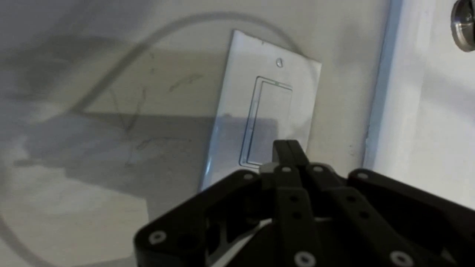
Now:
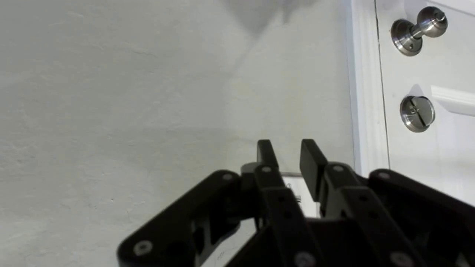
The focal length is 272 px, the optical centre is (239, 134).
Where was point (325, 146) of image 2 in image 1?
[347, 22]
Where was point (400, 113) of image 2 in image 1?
[452, 19]
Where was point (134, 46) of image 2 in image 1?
out of view
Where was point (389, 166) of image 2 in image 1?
[422, 80]
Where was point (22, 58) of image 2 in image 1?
out of view
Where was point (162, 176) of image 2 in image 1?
out of view
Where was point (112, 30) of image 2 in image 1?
out of view
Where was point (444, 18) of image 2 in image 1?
out of view
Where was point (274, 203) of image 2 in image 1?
on the gripper
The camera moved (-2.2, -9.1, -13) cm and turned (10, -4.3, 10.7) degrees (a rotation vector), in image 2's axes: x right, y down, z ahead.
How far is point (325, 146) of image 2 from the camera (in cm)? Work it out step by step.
Match in image 1: (347, 22)
Lens distortion: small
Corrected for the turn = (347, 22) rotated by (-10, 4.3, -10.7) degrees = (346, 53)
Disparity in y = 53 - 146 = -93 px
Pixels from centre = 53 - 134 = -81 px
Depth = (focal length × move down - pixels from centre × move ahead) / disparity = (272 × (-9.1) - (-81) × (-13)) / (-93) = (-2475.2 - 1053) / (-93) = -3528.2 / (-93) = 37.9 cm
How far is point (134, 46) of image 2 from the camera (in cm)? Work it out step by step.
Match in image 1: out of view, so can't triangulate
Estimated depth ≈ 32.2 cm
